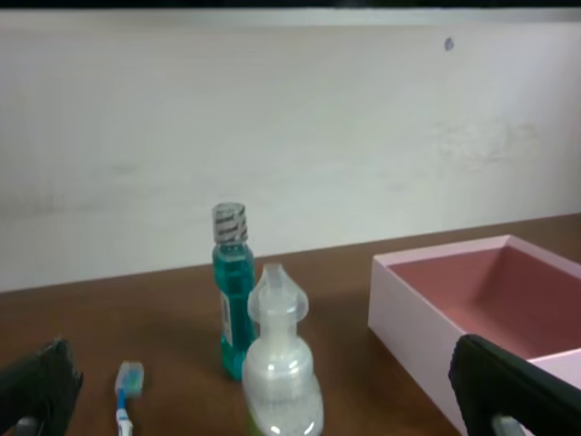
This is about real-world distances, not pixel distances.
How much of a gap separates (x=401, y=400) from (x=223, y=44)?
0.498 meters

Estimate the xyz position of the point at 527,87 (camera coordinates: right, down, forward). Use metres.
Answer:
(0.422, -0.233, 0.723)

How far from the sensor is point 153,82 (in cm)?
54.3

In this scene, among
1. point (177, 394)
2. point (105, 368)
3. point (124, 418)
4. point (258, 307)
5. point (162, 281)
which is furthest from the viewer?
point (162, 281)

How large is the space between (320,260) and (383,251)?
117 millimetres

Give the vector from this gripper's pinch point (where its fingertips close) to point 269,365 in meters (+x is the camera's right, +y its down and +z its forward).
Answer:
(-0.006, 0.053, 0.135)

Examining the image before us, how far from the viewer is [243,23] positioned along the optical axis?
1.813 ft

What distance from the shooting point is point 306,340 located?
45.4 centimetres

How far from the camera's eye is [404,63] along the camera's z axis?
2.104 feet

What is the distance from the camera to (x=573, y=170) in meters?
0.819

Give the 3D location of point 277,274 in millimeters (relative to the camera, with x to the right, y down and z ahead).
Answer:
(-8, 36, 249)

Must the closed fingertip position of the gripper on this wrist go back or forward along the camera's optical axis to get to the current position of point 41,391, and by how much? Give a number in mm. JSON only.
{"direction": "back", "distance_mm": 18}

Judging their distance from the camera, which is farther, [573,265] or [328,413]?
[573,265]

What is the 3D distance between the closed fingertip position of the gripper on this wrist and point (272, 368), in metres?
0.144

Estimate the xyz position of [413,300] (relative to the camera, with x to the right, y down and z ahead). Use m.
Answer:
(0.118, 0.080, 0.386)

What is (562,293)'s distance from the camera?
446 millimetres

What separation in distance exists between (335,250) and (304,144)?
193 millimetres

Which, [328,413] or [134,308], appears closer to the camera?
[328,413]

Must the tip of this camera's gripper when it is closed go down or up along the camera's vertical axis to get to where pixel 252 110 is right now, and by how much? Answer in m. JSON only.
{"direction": "up", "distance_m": 0.197}

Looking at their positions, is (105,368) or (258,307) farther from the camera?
(105,368)

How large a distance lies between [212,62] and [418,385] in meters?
0.484

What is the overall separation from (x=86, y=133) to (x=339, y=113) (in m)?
0.383

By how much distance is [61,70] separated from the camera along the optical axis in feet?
1.656

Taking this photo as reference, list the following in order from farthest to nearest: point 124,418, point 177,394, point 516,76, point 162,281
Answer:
point 516,76 → point 162,281 → point 177,394 → point 124,418

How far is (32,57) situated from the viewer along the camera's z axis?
49.0cm

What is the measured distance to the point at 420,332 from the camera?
37.8 centimetres

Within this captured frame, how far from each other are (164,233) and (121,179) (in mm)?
106
